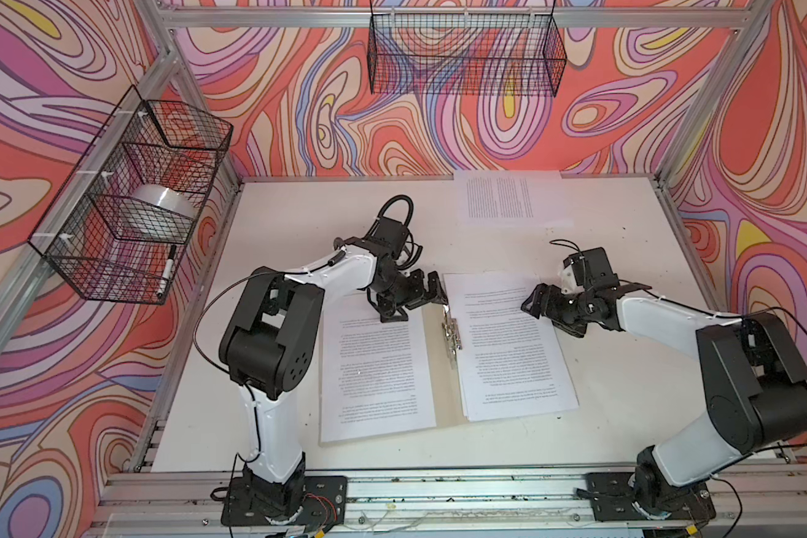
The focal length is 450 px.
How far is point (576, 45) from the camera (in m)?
1.00
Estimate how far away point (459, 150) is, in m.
1.22
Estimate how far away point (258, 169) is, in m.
1.25
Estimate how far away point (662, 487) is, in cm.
65.3
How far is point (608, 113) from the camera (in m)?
1.15
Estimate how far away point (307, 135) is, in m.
1.17
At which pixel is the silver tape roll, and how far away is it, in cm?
(155, 212), 71.1 cm
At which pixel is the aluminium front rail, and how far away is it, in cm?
(792, 495), 77.5 cm
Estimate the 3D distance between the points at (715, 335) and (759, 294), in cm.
57.4
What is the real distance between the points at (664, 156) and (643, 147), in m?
0.07
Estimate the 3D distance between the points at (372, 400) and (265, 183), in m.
0.70
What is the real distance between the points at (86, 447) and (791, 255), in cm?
126.5
